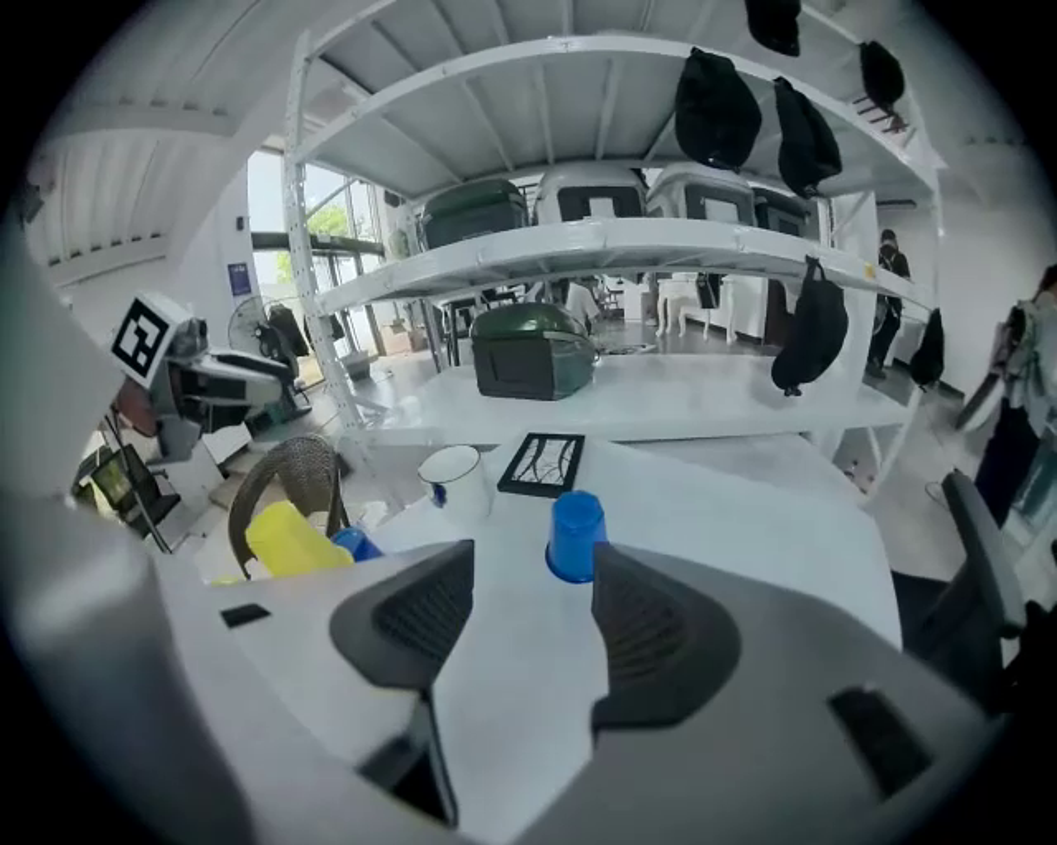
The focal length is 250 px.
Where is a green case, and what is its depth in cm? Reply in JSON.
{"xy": [532, 352], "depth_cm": 59.0}
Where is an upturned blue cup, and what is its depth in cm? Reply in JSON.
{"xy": [577, 537], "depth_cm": 21.0}
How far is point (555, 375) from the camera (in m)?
0.603
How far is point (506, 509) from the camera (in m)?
0.333
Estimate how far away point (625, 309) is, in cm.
448.0
